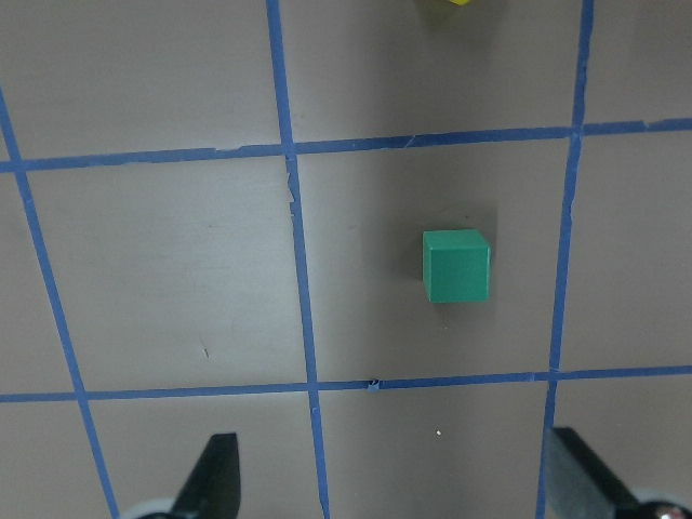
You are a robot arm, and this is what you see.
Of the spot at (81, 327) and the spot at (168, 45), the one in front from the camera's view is the spot at (168, 45).
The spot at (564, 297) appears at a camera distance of 471 millimeters.
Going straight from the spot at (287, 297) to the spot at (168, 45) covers 237 millimeters.
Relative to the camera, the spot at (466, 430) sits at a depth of 524 millimeters.
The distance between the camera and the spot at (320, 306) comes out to 480 millimeters.
